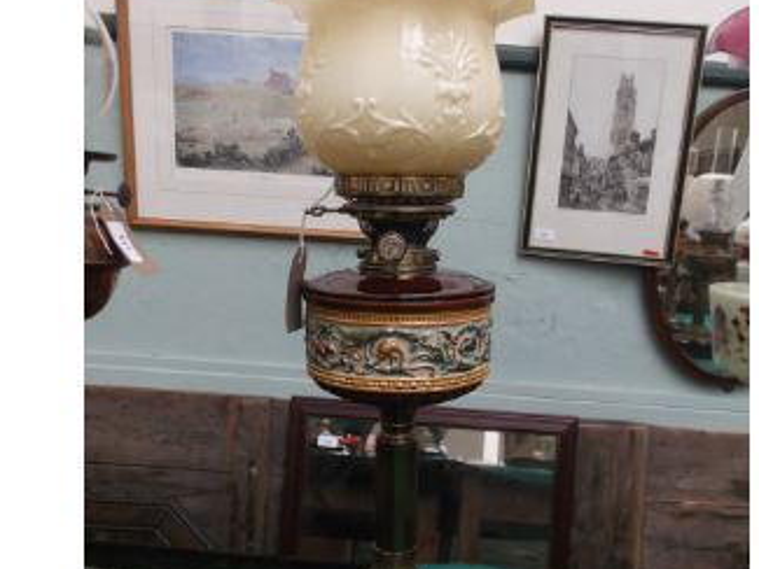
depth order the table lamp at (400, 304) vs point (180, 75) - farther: Point (180, 75).
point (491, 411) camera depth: 99.9 cm.
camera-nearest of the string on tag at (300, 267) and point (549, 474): The string on tag at (300, 267).
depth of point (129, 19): 95.5 cm.
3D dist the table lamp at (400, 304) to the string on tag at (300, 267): 10.8 cm.
